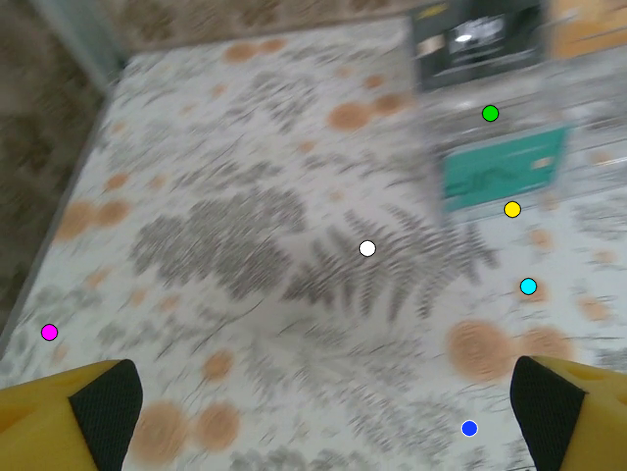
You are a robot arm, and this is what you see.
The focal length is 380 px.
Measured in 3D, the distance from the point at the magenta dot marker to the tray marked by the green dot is 42 centimeters.
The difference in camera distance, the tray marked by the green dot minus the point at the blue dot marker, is 12 centimeters.
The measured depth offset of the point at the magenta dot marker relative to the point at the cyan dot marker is 4 centimeters.
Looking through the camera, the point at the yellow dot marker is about 29 centimeters away.
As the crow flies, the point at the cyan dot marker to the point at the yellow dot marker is 6 centimeters.
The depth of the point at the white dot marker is 29 centimeters.
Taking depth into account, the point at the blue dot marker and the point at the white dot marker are 14 centimeters apart.
